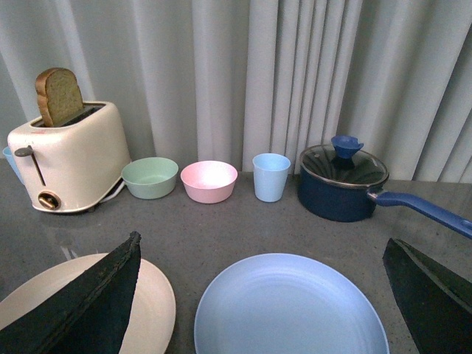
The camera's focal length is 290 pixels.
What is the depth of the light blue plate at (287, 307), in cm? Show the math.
Actual size ≈ 21.6 cm
Edge pixels: (199, 303), (370, 303)
Size in pixels = 370 − 199 = 171 px
Depth = focal length × actual size ÷ size in pixels = 290 × 21.6 ÷ 171 = 36.6 cm
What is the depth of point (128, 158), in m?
0.678
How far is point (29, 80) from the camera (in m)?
0.619
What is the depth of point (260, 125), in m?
0.641
